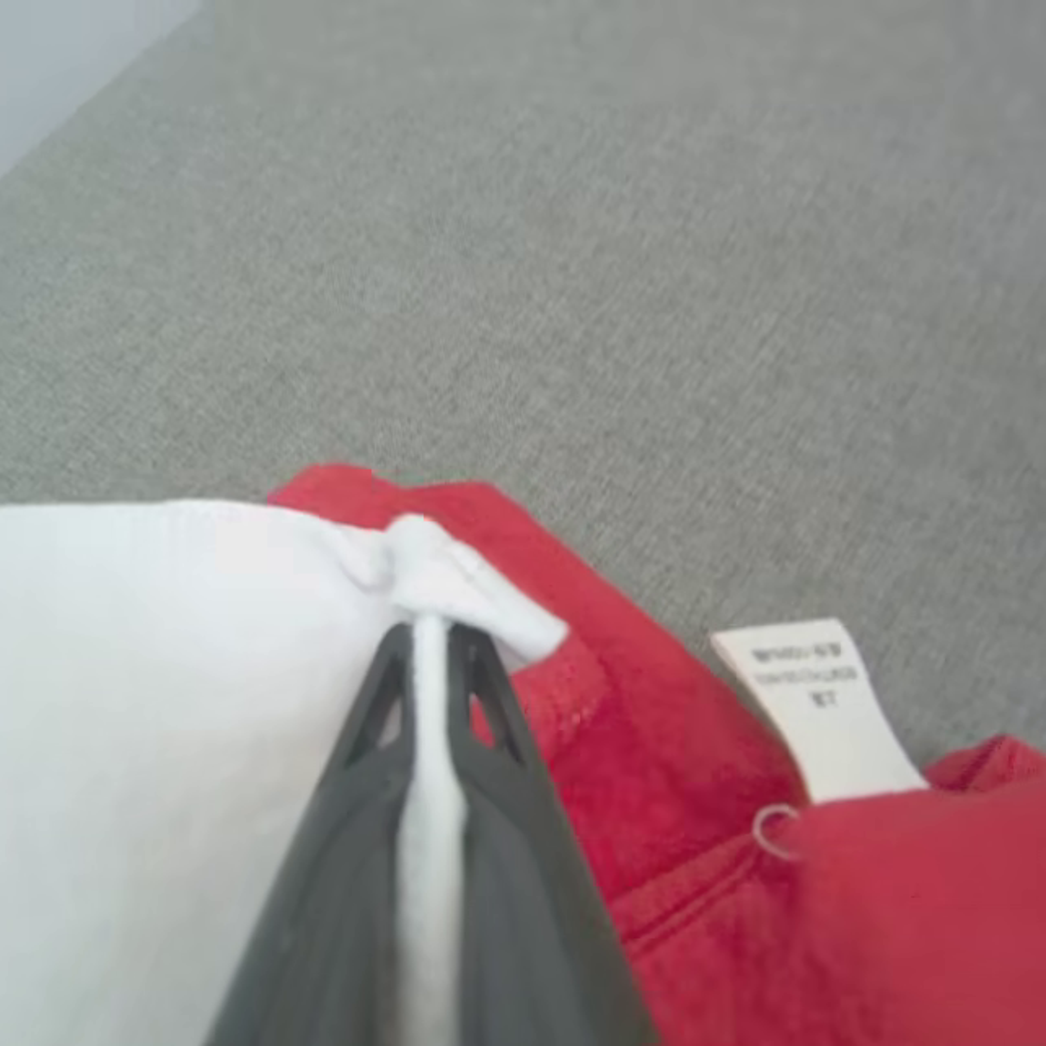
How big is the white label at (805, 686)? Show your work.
True span ≈ 2.9 cm
Edges: (774, 624), (860, 796)
Span in the image = √((860 − 774)² + (796 − 624)²) = 192 px
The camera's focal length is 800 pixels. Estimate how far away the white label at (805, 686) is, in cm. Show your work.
Distance = focal length × true span / span in the image = 800 × 2.9 / 192 = 12.1 cm
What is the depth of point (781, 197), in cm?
20.2
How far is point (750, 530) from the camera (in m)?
0.164
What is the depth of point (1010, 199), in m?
0.196
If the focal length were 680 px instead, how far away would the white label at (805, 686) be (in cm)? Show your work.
Distance = focal length × true span / span in the image = 680 × 2.9 / 192 = 10.3 cm
